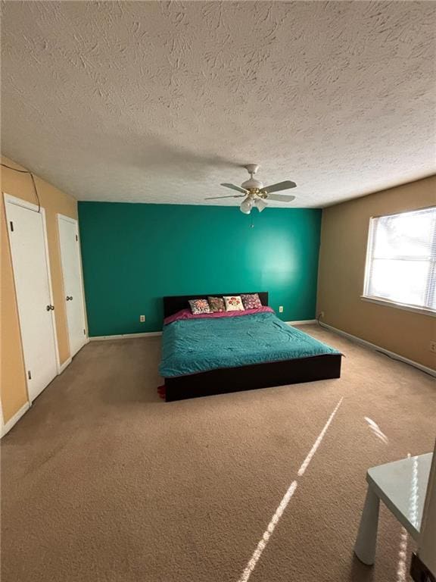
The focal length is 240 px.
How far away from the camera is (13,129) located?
171 cm

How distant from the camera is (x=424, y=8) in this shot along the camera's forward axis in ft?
2.99

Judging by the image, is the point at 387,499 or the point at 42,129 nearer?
the point at 387,499

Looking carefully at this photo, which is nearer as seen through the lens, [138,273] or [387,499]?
[387,499]

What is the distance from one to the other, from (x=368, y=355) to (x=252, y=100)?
358 cm

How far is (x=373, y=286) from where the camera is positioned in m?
3.81

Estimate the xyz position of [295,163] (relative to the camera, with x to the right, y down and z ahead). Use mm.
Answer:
(763, -1255, 2400)

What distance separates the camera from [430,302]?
2.98m

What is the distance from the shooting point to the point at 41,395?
259cm

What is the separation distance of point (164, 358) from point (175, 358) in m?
0.17

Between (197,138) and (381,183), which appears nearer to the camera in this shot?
(197,138)

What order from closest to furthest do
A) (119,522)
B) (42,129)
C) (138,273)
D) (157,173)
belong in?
1. (119,522)
2. (42,129)
3. (157,173)
4. (138,273)

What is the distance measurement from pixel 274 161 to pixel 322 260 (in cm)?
307

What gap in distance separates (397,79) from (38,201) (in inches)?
128

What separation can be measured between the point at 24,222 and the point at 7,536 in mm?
2410

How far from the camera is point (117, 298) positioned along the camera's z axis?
169 inches

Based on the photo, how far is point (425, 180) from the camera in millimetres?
2949

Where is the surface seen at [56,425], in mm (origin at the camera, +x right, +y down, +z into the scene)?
(-1424, 1184, 2150)

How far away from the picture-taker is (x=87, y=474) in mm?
1660

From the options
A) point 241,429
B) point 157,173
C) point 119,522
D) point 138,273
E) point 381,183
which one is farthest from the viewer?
point 138,273

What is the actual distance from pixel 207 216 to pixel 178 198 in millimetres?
749

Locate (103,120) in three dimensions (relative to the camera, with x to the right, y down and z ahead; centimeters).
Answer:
(-76, -112, 161)

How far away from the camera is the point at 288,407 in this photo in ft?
7.86
